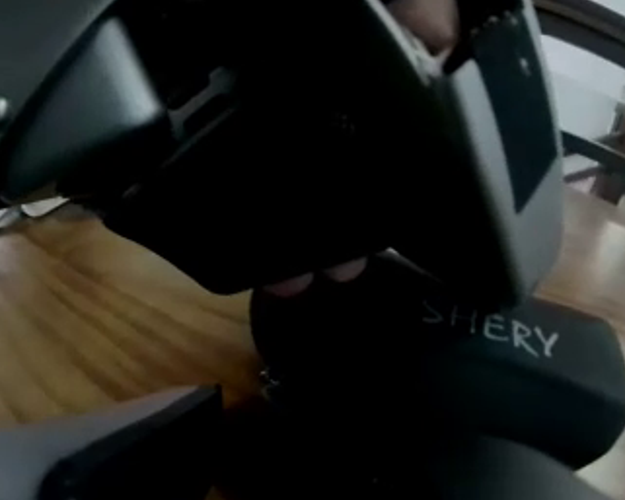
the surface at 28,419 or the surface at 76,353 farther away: The surface at 76,353.
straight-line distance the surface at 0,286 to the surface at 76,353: 0.092m.
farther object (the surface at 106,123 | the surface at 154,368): The surface at 154,368.
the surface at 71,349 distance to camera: 0.106m.
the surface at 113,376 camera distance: 0.102m.
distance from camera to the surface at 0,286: 0.120m.
